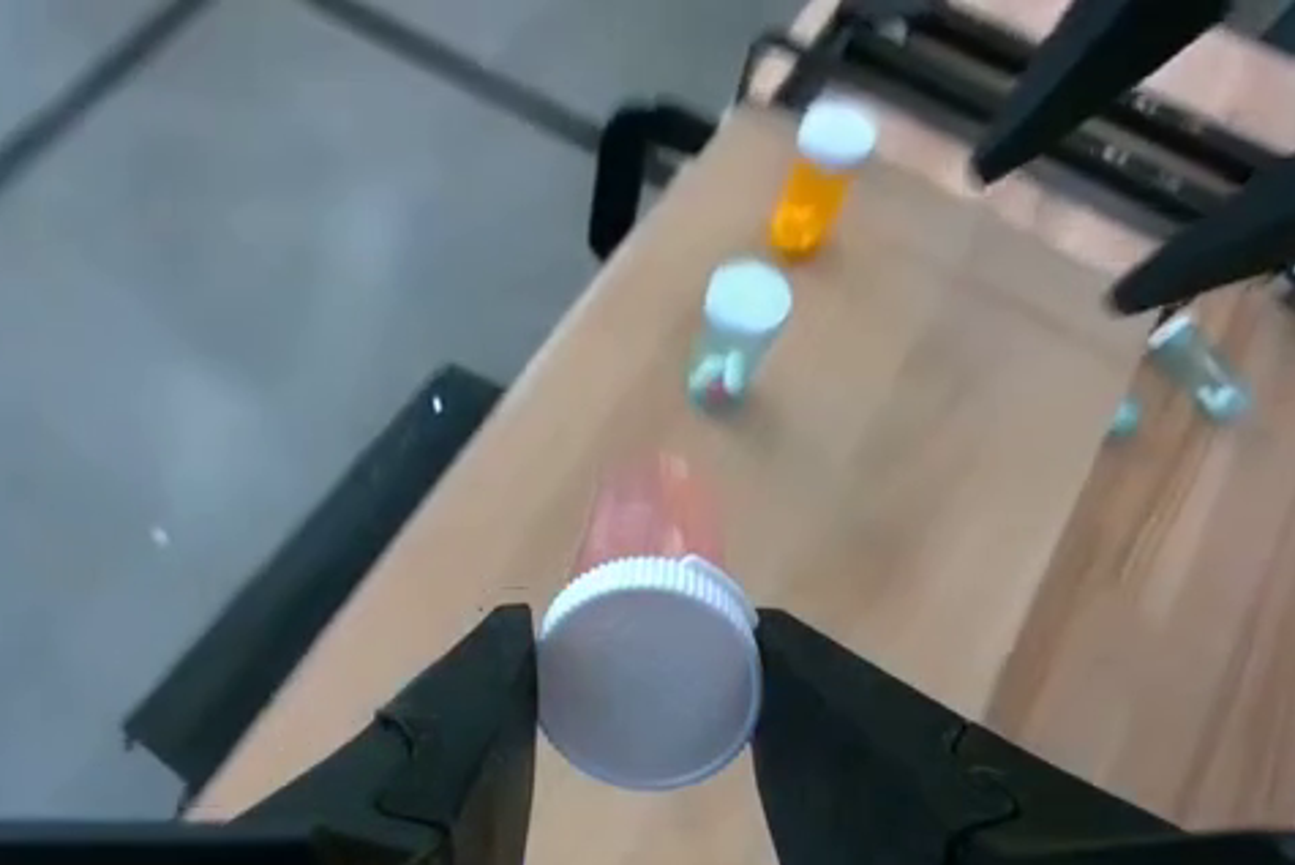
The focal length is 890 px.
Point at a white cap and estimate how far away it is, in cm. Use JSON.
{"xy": [652, 672], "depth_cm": 9.5}
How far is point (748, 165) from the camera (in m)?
0.37
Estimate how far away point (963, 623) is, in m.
0.31
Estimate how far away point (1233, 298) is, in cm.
54.0
